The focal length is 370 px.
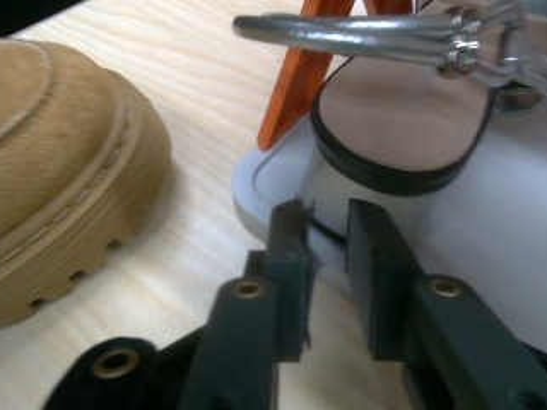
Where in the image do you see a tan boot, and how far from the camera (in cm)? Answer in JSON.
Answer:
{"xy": [24, 161], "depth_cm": 11.5}

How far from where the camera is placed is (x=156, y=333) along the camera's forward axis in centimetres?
13.7

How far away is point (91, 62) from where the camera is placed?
0.139 meters

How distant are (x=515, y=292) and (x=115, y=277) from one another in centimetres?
15.1

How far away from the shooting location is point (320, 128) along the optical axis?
0.354ft

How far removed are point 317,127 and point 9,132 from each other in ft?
0.299

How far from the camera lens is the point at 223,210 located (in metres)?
0.165

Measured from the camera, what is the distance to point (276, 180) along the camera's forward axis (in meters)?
0.161

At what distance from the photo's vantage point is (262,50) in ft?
0.743

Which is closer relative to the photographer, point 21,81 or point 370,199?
point 370,199

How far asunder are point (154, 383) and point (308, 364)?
0.276 feet

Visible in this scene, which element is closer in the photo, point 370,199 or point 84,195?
point 370,199

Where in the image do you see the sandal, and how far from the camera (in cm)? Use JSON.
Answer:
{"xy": [409, 128], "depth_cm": 10.5}

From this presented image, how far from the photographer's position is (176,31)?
0.788 ft

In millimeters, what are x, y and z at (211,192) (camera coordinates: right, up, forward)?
(-28, 6, 170)

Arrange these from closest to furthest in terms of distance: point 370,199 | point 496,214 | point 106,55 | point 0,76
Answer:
1. point 370,199
2. point 0,76
3. point 496,214
4. point 106,55

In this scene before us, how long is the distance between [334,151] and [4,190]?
0.321 feet

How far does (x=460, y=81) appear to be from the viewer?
117 millimetres

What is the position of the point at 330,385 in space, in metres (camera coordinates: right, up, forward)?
(0.020, -0.061, 0.125)
